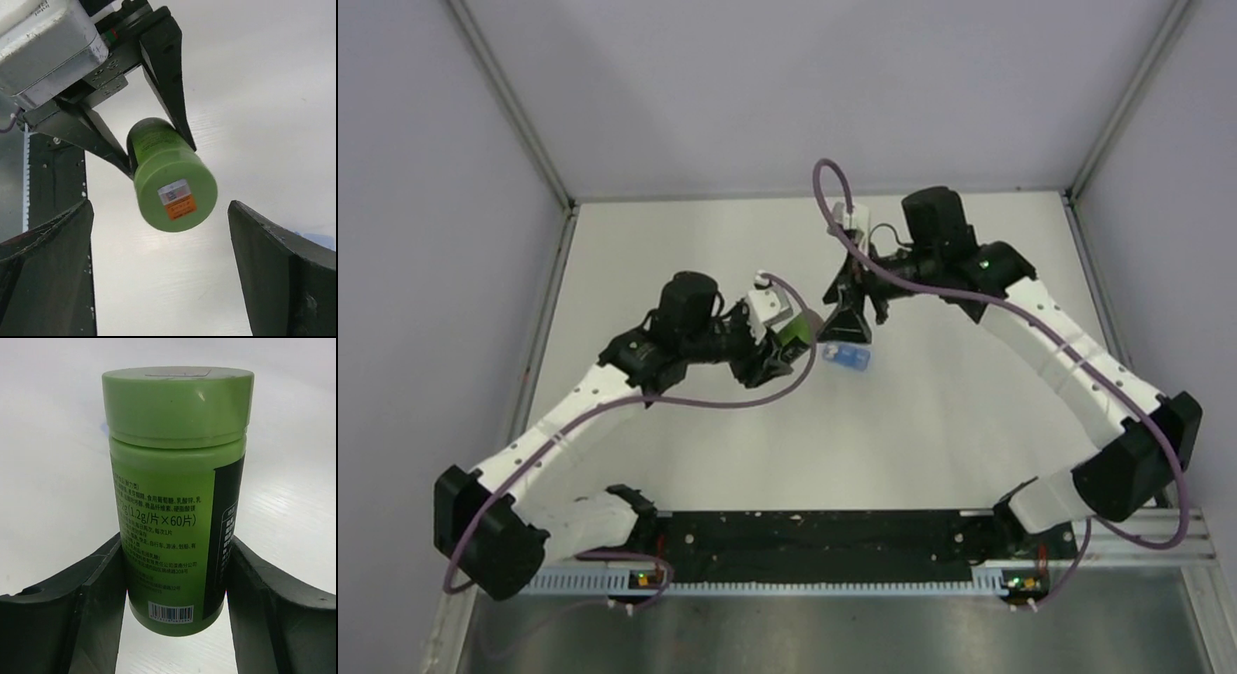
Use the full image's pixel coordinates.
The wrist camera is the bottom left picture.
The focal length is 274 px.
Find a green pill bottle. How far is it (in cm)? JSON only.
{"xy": [178, 478], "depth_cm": 8.1}
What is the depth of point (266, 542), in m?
0.332
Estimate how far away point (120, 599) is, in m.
0.122
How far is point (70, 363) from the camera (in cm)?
39.0
